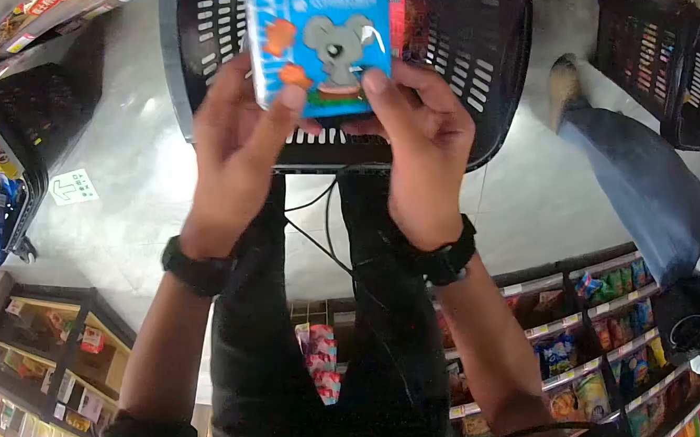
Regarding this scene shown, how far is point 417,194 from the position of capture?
218 millimetres

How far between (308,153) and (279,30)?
13.68 inches

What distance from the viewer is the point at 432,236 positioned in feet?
0.772

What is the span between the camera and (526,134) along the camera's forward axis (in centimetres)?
93.6

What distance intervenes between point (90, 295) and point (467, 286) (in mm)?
1826

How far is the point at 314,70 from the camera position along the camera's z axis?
182mm

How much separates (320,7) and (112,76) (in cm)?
91.5

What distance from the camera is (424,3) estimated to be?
1.878 ft

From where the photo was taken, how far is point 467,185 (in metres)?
1.094

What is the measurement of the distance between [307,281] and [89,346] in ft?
4.222

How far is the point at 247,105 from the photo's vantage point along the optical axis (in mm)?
211

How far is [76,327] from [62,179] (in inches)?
34.22

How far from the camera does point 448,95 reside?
8.46 inches

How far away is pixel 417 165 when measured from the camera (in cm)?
20.4

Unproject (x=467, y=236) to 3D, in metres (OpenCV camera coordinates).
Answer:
(0.095, 0.015, 0.248)

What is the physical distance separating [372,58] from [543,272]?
60.11 inches

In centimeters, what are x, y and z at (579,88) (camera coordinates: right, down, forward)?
(73.5, -39.8, 76.6)

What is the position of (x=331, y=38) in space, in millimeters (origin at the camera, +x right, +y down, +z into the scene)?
(-9, -107, 170)
